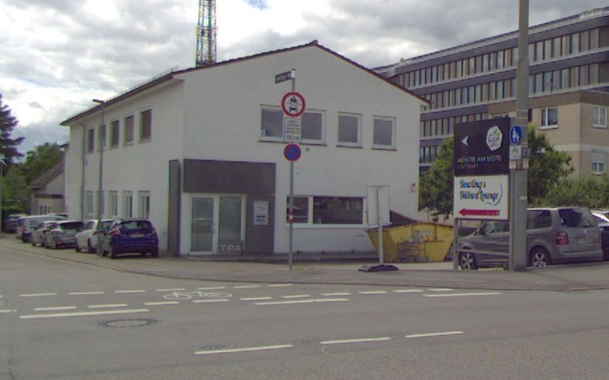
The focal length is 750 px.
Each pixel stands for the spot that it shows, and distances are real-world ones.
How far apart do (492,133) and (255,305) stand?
8600mm

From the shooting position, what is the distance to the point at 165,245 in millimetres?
29997

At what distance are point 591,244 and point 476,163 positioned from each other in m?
3.39

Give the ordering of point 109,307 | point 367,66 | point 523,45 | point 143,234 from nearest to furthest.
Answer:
point 109,307 → point 523,45 → point 143,234 → point 367,66

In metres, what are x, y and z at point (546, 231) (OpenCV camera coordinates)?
(5.83, 0.97, 17.45)

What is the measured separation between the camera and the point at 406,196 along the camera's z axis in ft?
111

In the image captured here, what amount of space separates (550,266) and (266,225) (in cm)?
1607

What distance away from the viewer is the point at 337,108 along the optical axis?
32309mm

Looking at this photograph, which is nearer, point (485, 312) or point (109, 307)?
point (485, 312)

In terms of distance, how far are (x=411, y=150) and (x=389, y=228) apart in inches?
237

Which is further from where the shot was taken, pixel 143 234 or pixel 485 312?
pixel 143 234

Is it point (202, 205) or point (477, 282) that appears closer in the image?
point (477, 282)

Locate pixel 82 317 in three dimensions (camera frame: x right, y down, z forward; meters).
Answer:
(-2.72, 1.53, 9.88)

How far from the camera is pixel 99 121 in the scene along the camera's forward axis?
4258 centimetres

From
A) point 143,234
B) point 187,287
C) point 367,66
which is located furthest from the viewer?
point 367,66

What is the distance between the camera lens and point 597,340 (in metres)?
7.64

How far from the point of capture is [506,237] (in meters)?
16.7

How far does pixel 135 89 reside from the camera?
111 feet

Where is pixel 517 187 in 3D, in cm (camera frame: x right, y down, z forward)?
(474, -4, 1621)

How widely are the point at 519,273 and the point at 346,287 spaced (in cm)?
415

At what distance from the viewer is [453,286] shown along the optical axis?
1320 centimetres

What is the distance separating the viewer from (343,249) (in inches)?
1264

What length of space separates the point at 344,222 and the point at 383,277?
1807 cm
